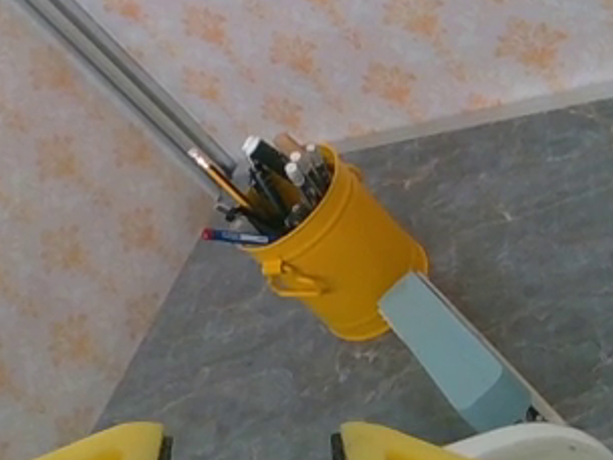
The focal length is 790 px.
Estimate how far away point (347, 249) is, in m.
0.522
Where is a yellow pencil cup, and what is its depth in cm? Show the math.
Pixel: (349, 253)
Endpoints: (305, 302), (379, 204)
Apparent span = √((379 − 305)² + (302 − 204)²) = 123 px
True span ≈ 8.5 cm
Depth = focal length × true span ÷ apparent span = 790 × 8.5 ÷ 123 = 54.6 cm
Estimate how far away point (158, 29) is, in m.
0.811
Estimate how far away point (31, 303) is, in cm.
78.7
